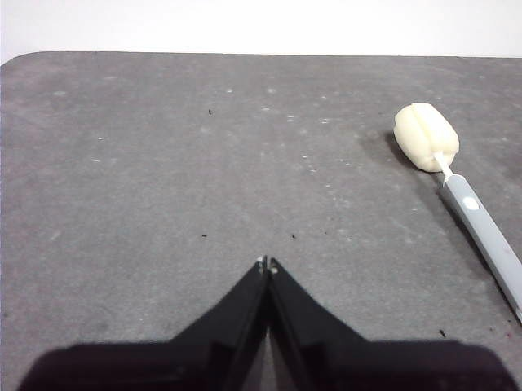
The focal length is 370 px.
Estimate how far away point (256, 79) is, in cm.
60.3
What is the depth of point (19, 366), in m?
0.207
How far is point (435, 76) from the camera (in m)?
0.652
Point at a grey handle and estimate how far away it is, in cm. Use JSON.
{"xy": [502, 261], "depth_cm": 27.2}
